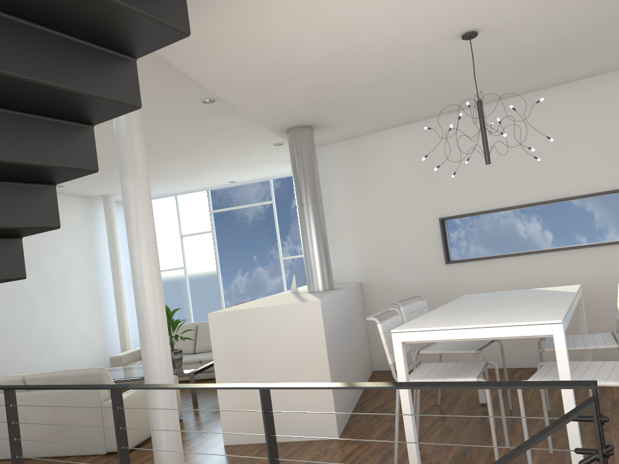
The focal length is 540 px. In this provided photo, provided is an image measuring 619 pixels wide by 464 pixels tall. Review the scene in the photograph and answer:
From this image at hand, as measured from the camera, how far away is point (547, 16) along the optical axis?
2.83m

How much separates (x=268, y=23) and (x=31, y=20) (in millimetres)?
1236

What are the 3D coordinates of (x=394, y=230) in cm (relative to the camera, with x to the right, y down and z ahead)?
(78, -14, 489)

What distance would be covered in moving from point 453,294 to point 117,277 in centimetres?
479

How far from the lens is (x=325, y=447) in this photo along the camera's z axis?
312 centimetres

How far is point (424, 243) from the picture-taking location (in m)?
4.76

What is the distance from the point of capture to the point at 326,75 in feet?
10.7

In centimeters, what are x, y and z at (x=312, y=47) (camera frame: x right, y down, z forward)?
(2, -105, 282)

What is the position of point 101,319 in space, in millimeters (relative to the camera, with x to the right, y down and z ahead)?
(-2861, 1019, 7384)

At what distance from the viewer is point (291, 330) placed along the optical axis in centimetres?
331

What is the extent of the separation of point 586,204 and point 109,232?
5.91 m

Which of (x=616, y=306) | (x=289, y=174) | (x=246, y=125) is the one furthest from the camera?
(x=289, y=174)

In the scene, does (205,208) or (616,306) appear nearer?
(616,306)

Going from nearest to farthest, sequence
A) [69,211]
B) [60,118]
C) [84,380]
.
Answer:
[60,118], [84,380], [69,211]

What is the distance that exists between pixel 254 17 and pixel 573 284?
3203 millimetres

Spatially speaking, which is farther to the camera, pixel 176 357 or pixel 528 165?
pixel 176 357

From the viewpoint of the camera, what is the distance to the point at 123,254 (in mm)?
8093

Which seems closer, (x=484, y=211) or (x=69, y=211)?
(x=484, y=211)

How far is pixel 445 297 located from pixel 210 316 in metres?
2.21

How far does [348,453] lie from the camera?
117 inches

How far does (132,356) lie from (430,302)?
3.50m

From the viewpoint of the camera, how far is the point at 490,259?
4.48 meters

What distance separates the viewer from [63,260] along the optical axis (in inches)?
268
